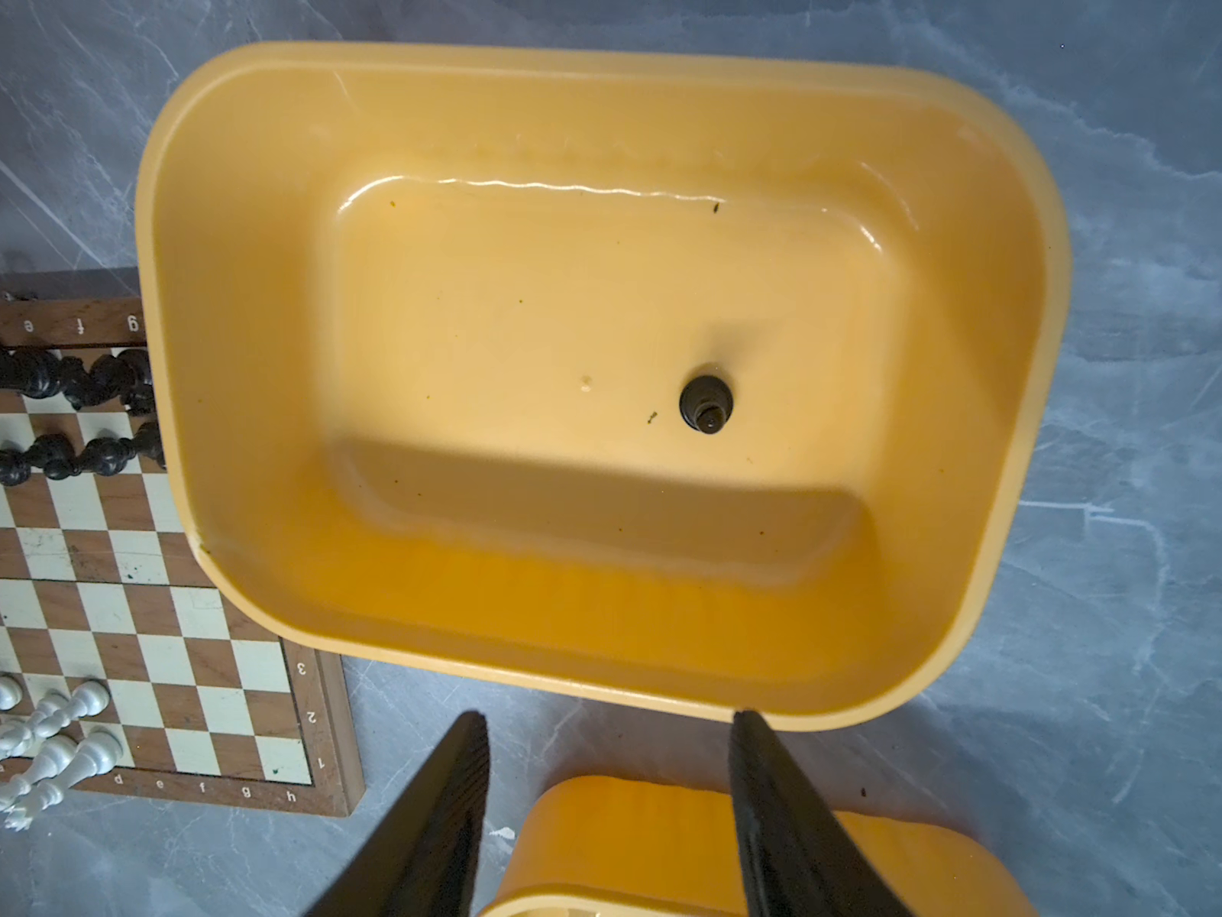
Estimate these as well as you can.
Prompt: Which way does the board at x=52, y=584 travel if it's shoved inward, toward the photo's middle, left or right?
Response: right

Prompt: Which side edge of the image is the board at x=52, y=584 close to, right or left?
Response: left

